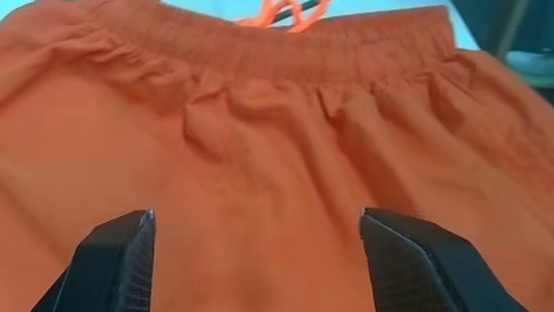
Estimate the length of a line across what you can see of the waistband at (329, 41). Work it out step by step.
Physical size ≈ 18.3 cm
Opposite edges: (111, 31), (454, 48)
Size in pixels = √((454 - 111)² + (48 - 31)²) = 343 px
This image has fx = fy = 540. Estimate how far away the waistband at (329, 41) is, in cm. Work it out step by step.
Depth = focal length × physical size / size in pixels = 540 × 18.3 / 343 = 28.8 cm
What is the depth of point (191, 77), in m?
0.28
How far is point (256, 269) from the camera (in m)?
0.21
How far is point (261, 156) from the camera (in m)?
0.25
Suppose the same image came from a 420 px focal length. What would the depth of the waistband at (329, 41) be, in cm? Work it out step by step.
Depth = focal length × physical size / size in pixels = 420 × 18.3 / 343 = 22.4 cm
